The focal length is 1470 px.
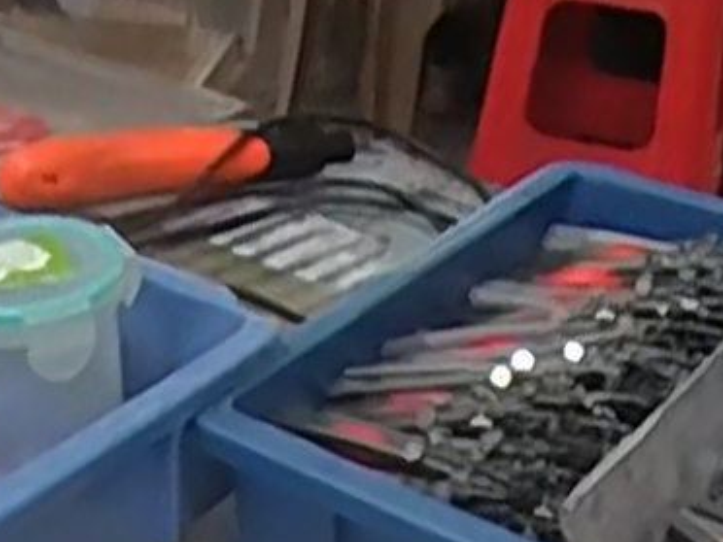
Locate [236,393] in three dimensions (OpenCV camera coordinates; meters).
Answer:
(-0.045, 0.044, 0.525)

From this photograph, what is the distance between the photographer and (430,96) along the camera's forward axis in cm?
231.5

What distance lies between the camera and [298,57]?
2.367 m

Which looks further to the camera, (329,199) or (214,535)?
(329,199)

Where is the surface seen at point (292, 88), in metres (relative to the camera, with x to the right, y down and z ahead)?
(-0.112, -0.294, 2.397)

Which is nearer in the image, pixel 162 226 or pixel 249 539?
pixel 249 539

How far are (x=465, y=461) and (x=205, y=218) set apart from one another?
35.4 cm

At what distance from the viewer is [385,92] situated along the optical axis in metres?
2.299

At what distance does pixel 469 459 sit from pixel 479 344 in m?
0.104

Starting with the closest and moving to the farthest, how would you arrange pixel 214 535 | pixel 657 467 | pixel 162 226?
pixel 657 467 → pixel 214 535 → pixel 162 226

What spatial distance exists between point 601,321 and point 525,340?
3.0 cm

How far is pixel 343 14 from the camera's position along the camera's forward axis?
92.99 inches

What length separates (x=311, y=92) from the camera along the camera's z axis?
8.016 feet

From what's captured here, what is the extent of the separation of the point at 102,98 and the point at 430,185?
241 mm

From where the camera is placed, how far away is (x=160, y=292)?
0.551 m

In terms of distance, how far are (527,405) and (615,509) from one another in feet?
0.154

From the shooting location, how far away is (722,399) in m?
0.558

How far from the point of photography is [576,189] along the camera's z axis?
70.4cm

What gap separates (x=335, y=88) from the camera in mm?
2458

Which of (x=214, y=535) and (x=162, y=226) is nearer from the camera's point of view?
(x=214, y=535)

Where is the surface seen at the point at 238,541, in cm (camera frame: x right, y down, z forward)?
(-4.7, 10.2, 55.3)

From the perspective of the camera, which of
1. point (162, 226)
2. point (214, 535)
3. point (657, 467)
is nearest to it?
point (657, 467)

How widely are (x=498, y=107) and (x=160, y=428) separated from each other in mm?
1654
